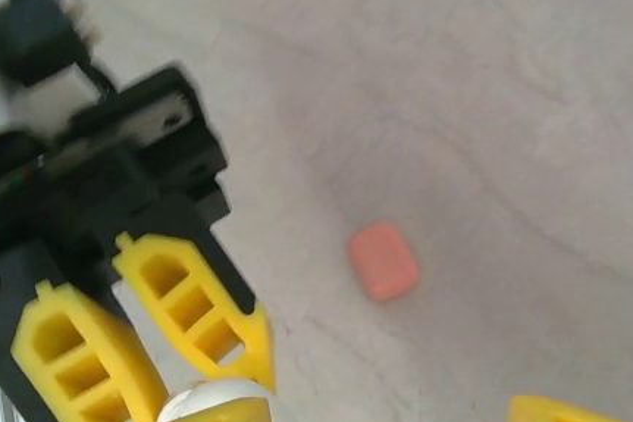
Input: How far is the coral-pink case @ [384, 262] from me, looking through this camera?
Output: 18 inches.
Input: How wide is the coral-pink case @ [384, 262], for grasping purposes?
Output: I'd say 2 inches.
